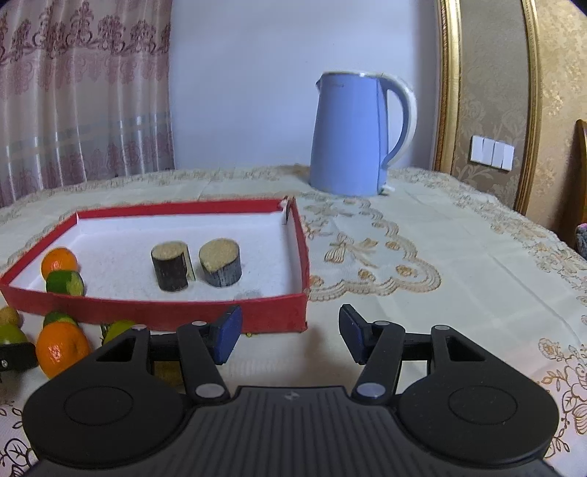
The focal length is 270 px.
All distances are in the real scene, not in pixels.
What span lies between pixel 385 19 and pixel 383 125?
73.0 cm

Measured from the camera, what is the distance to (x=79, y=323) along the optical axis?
17.3 cm

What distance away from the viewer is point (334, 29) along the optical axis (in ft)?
2.71

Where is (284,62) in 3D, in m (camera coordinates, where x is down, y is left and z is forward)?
(-0.748, 0.029, 0.956)

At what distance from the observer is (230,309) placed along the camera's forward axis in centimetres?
12.1

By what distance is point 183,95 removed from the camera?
114.0 cm

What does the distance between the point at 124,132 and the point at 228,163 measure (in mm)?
541

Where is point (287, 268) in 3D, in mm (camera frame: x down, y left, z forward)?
(23, 3, 262)

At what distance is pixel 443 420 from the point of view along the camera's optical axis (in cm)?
4.2

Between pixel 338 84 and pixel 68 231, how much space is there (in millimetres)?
489

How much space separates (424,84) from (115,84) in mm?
1284

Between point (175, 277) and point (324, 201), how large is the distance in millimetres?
291

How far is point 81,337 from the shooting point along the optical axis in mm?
133

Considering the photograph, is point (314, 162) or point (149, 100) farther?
point (149, 100)

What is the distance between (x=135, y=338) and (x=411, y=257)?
28.5cm

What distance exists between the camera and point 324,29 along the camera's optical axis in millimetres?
836

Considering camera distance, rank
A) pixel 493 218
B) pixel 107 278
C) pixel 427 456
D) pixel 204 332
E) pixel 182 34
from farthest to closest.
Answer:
pixel 182 34 → pixel 493 218 → pixel 107 278 → pixel 204 332 → pixel 427 456

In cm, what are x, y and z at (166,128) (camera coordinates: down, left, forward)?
(-59.9, 64.6, 122.4)

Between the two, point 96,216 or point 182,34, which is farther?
point 182,34

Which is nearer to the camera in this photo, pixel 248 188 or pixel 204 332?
pixel 204 332

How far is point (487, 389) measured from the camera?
0.05 m

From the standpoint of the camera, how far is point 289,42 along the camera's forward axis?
90.3 cm

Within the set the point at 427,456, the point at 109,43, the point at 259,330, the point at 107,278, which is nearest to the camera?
the point at 427,456
